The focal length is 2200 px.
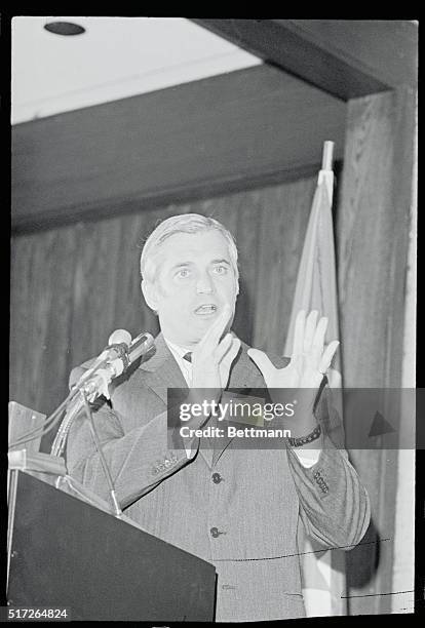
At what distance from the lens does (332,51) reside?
7.40m

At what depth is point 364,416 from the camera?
712 cm

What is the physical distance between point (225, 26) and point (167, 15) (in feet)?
0.66

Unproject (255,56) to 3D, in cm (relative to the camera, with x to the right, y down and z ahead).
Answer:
(14, -87, 741)

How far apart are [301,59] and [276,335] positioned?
1011mm

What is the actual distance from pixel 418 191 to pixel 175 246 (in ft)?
3.59

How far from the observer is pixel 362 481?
712cm

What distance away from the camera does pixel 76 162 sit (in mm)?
6945

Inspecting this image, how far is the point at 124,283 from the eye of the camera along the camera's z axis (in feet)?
22.4

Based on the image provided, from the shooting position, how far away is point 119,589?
5.73 m

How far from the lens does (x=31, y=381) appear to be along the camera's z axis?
6664mm

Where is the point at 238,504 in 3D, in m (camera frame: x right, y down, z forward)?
(0.08, 0.57, 6.54)

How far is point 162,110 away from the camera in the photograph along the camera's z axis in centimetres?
707

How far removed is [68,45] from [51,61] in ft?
0.26

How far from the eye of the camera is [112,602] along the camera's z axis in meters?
5.84

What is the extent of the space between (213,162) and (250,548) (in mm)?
1355

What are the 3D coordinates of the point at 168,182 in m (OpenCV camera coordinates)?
(-0.14, -0.42, 7.01)

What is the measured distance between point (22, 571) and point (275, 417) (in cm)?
114
